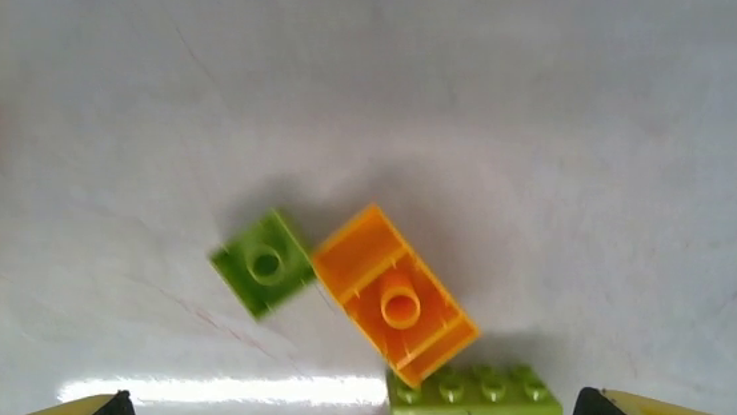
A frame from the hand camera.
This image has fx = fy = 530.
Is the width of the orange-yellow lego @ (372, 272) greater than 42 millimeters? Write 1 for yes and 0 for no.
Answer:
0
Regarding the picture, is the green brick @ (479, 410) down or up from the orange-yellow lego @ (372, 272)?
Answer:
Down
